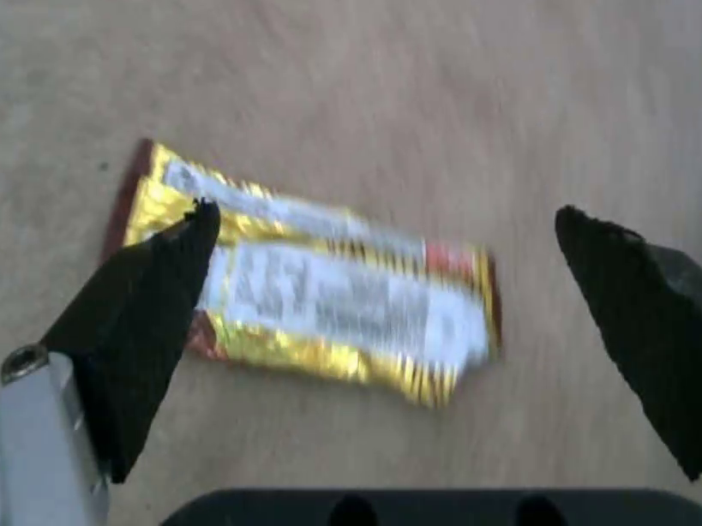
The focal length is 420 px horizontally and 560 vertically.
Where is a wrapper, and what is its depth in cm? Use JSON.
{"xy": [321, 291], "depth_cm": 21.4}
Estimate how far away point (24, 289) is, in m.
0.185
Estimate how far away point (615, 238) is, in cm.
10.0
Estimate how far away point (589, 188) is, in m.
0.318
